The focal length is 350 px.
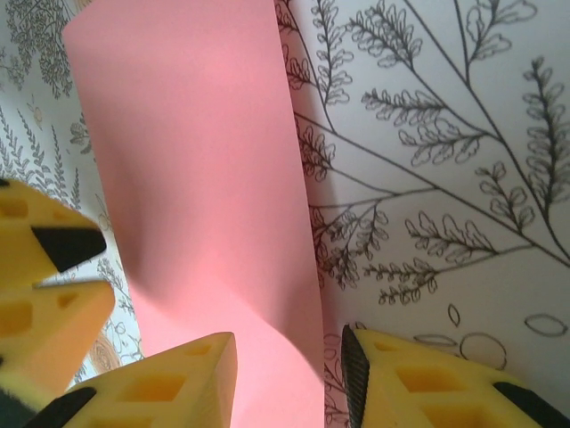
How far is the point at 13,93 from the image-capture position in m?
0.195

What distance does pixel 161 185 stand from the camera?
0.122m

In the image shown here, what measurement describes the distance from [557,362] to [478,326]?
0.046 ft

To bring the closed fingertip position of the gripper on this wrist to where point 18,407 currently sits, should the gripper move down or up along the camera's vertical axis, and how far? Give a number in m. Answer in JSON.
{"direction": "down", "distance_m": 0.019}

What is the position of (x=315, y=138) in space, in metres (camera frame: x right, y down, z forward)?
(0.007, -0.019, 0.088)

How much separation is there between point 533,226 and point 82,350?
13.0 centimetres

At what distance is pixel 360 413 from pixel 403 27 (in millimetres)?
84

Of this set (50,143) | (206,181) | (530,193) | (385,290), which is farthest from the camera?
(50,143)

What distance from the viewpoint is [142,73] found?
11.5 centimetres

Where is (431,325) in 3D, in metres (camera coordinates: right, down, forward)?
(0.033, 0.026, 0.080)

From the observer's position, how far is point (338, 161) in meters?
0.085

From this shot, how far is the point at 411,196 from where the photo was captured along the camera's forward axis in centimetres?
7.7

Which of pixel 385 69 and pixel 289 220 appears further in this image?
pixel 289 220

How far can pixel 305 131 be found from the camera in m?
0.089

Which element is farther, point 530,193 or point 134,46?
point 134,46

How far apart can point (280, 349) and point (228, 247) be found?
1.41 inches

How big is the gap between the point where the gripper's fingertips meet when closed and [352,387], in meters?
0.018

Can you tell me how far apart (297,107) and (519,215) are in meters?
0.055

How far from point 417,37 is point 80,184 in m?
0.165

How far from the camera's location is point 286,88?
0.288ft

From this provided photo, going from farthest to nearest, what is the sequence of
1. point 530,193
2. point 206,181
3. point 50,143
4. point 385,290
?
point 50,143 → point 206,181 → point 385,290 → point 530,193

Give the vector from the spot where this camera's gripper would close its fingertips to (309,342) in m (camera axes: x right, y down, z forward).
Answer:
(0.005, 0.002, 0.008)

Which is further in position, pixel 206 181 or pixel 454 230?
pixel 206 181

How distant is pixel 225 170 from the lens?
0.104 m

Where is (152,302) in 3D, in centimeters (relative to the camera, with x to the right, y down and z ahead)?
(-5.6, 3.7, 14.3)

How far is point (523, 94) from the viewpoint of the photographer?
61mm

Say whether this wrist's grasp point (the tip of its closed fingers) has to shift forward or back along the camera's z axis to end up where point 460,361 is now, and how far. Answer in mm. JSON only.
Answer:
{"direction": "back", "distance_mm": 23}
